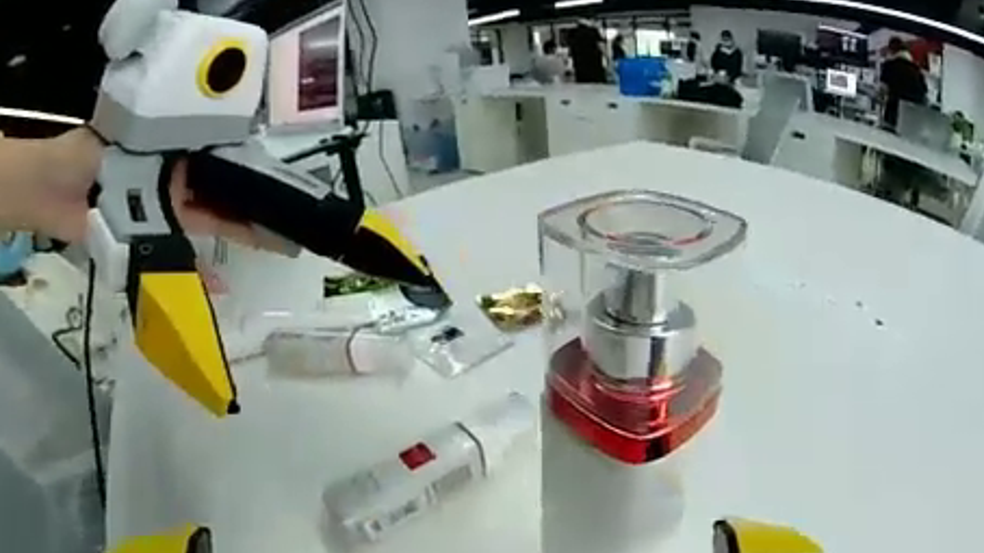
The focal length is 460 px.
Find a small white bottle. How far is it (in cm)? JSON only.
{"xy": [384, 495], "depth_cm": 20.7}
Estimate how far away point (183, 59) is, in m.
0.139
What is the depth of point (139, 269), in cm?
12.1
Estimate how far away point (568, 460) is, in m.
0.110
